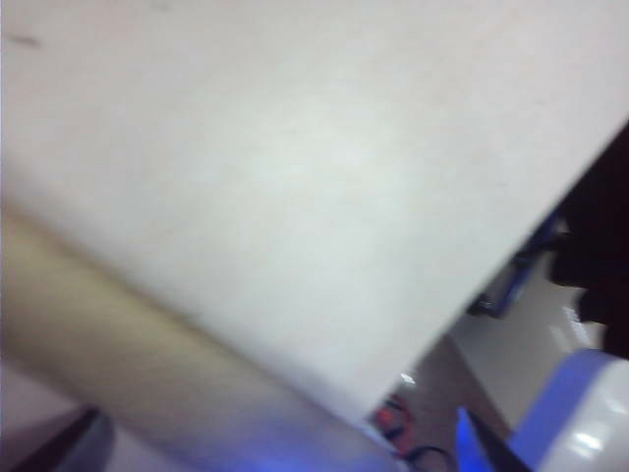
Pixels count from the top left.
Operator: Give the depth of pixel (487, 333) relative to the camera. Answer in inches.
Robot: 49.5
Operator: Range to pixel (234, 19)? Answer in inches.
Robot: 4.3
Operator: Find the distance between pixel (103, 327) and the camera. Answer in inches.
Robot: 4.1
